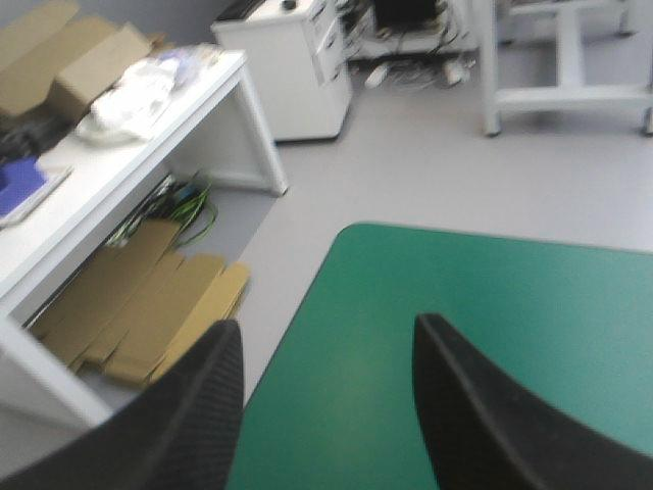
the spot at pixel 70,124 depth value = 0.952 metres.
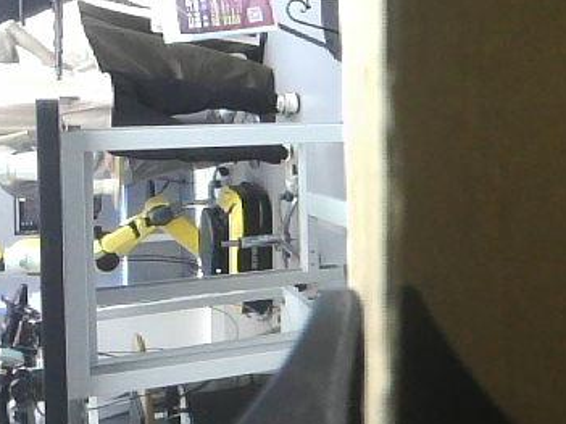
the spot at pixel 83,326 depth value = 1.339 metres.
